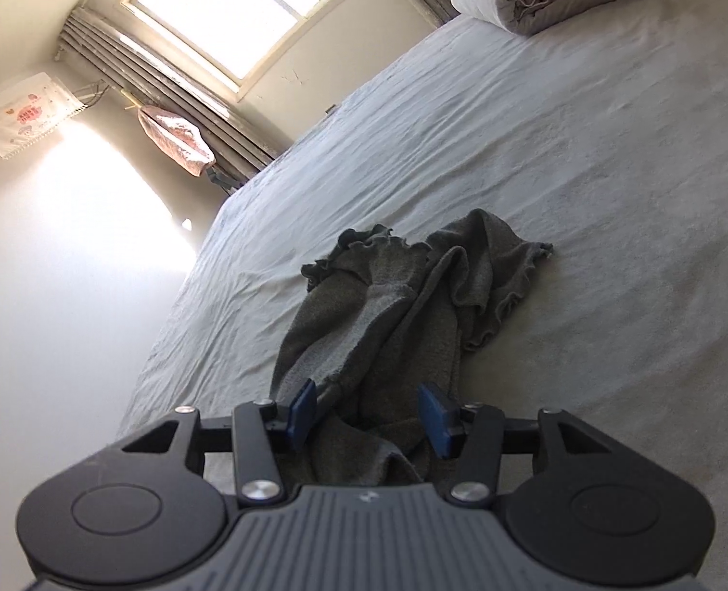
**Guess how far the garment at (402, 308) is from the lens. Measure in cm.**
20.1 centimeters

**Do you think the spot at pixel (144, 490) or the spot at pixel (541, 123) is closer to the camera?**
the spot at pixel (144, 490)

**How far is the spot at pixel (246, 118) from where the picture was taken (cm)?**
227.5 centimeters

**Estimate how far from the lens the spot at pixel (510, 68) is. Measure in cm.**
42.5 centimeters

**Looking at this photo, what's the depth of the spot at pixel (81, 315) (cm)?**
138.1 centimeters

